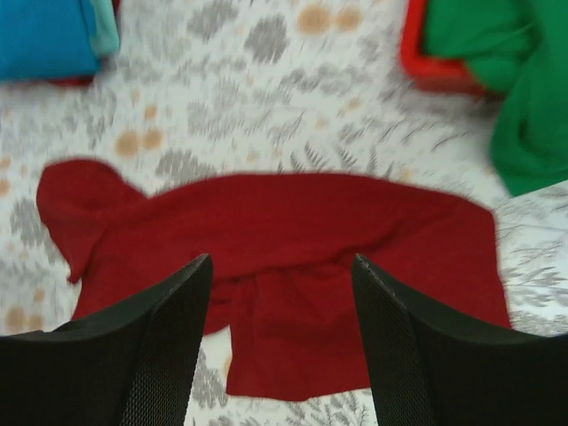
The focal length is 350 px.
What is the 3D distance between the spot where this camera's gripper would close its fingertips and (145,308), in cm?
7.0

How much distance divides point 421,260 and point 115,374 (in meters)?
0.305

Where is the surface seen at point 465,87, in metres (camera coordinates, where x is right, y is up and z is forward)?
(0.167, 0.120, 0.319)

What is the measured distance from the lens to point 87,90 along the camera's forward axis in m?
0.501

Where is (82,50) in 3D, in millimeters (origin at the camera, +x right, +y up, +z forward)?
(-258, 213, 441)

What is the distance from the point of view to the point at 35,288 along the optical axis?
490mm

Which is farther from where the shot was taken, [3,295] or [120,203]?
[3,295]

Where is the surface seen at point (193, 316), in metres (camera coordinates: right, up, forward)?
(-0.031, -0.034, 0.117)

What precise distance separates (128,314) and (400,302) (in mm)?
69

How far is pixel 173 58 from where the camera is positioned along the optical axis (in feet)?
1.510

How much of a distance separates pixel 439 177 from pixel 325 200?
11.6 cm

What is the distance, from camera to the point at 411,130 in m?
0.358

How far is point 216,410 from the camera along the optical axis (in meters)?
0.389

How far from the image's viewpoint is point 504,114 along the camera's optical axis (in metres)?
0.261

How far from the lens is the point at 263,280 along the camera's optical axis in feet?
1.126

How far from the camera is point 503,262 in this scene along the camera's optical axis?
321 millimetres

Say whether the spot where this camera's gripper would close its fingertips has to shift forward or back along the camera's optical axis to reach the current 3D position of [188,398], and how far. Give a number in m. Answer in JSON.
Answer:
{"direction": "back", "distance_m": 0.035}

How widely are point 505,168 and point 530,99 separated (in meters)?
0.081

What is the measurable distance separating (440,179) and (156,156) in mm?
340

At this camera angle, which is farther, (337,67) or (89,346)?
(337,67)

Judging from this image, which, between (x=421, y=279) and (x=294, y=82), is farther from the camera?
(x=294, y=82)

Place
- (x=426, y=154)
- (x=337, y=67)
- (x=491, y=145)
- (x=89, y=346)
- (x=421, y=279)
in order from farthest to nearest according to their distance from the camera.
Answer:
1. (x=337, y=67)
2. (x=426, y=154)
3. (x=421, y=279)
4. (x=491, y=145)
5. (x=89, y=346)

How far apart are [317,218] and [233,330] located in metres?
0.146

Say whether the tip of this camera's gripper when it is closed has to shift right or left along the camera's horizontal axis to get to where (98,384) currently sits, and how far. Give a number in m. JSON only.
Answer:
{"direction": "left", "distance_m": 0.031}

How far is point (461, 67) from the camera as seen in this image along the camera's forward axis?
27.5 centimetres

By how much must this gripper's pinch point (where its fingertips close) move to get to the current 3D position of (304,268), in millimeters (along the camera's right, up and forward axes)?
(22, -32, 195)

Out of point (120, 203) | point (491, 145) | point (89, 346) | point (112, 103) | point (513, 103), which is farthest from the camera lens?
point (112, 103)
